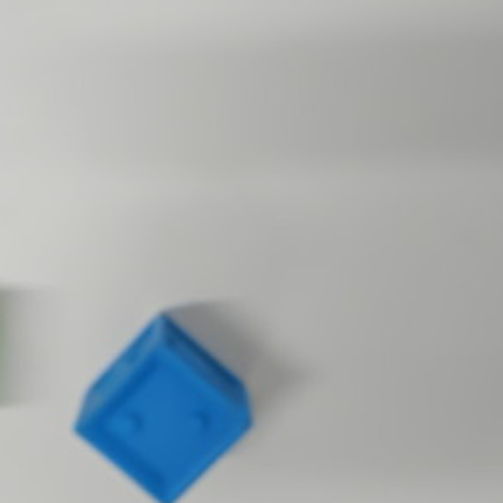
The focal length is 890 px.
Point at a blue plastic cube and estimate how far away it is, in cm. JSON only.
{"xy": [165, 412], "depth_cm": 36.4}
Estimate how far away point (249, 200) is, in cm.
39.1
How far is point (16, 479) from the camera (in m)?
0.427
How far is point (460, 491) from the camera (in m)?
0.424
